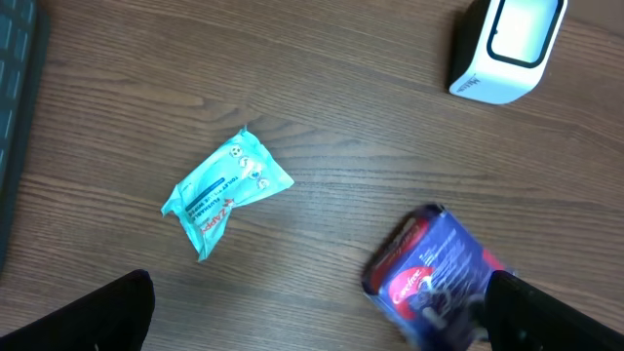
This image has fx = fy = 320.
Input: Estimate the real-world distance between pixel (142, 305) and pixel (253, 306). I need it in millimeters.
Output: Around 279 mm
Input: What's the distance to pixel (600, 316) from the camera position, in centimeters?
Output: Around 41.8 cm
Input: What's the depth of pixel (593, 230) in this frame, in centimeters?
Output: Around 42.9 cm
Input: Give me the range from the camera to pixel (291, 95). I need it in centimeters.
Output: Around 37.3 cm
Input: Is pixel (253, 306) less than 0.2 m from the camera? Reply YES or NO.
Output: NO
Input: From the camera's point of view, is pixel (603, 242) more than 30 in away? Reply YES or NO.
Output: NO
